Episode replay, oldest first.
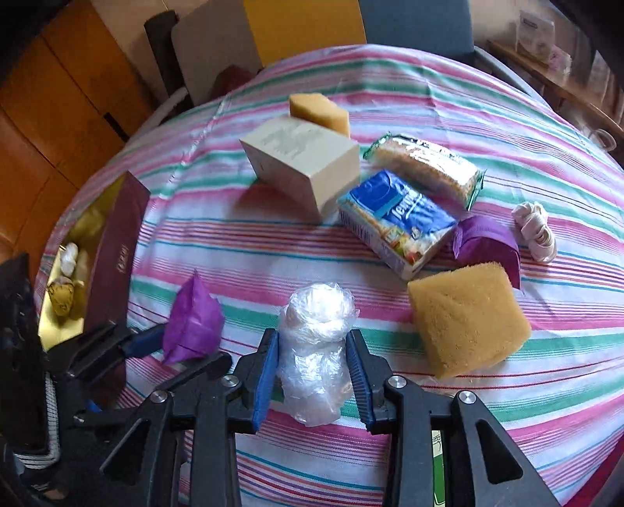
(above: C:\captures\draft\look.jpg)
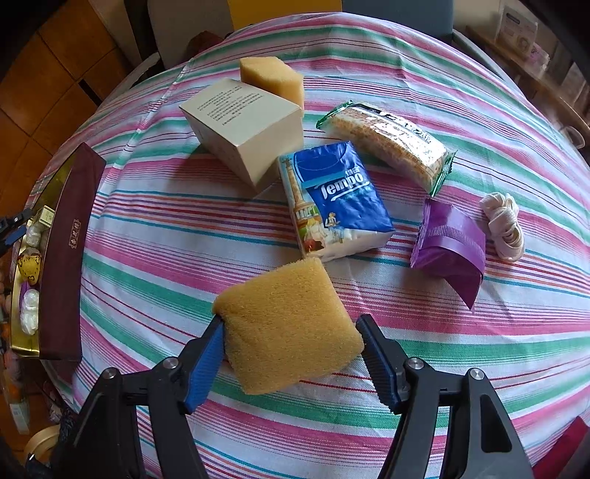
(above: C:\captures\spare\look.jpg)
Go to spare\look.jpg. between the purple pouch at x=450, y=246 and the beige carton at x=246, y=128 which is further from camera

The beige carton, I'd say.

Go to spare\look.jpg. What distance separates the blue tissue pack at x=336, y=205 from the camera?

It's 12.0 cm away.

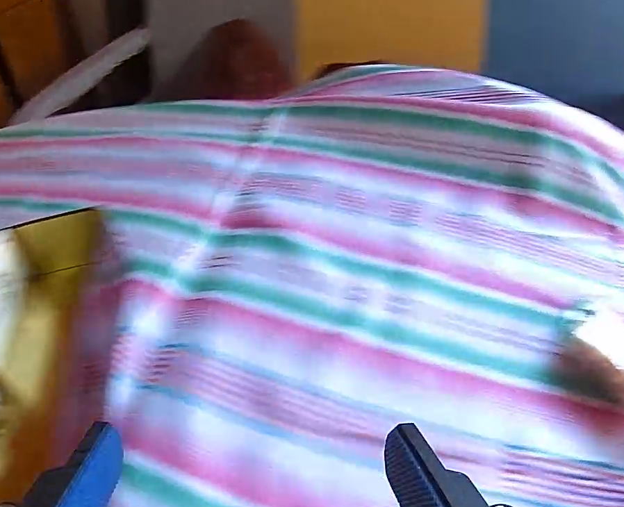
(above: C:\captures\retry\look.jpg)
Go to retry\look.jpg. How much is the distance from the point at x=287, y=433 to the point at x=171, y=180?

It comes to 25.4 cm.

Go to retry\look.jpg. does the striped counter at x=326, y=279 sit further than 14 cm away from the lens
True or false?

True.

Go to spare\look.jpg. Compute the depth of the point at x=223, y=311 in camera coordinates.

That's 10.5 cm.

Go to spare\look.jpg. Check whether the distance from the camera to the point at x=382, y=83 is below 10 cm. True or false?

False.

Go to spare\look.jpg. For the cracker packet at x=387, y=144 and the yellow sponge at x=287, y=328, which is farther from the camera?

The cracker packet is more distant.

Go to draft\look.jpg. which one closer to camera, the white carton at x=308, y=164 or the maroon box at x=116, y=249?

the white carton

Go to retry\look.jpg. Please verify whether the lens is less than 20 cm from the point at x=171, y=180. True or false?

False.

